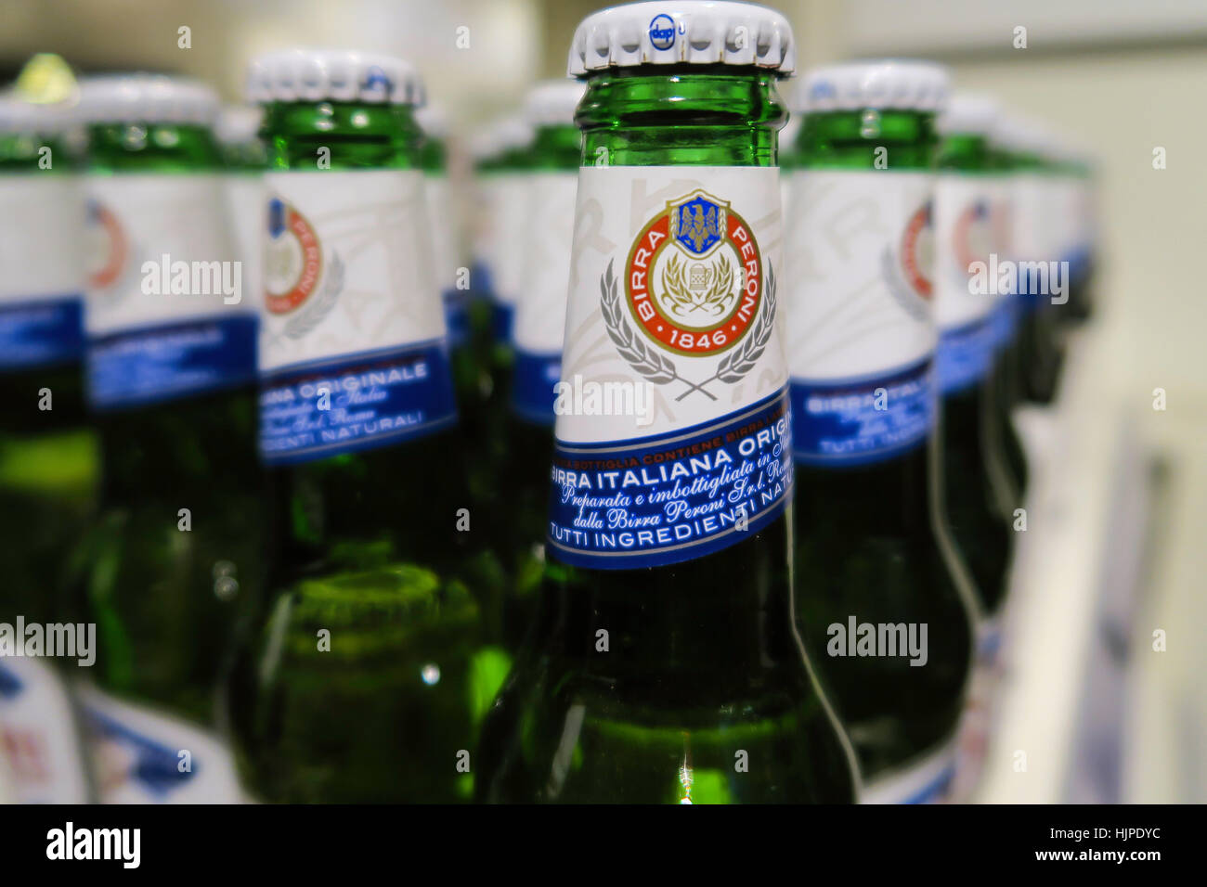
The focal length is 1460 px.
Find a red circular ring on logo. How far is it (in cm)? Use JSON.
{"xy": [679, 331], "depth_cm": 21.0}
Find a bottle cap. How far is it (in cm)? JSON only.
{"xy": [333, 77], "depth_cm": 24.8}
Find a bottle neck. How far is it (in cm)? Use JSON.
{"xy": [680, 116], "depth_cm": 21.2}
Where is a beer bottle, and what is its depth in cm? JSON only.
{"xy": [356, 460], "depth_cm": 26.2}
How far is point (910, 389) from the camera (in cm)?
27.2
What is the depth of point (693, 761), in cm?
22.2
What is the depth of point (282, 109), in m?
0.251
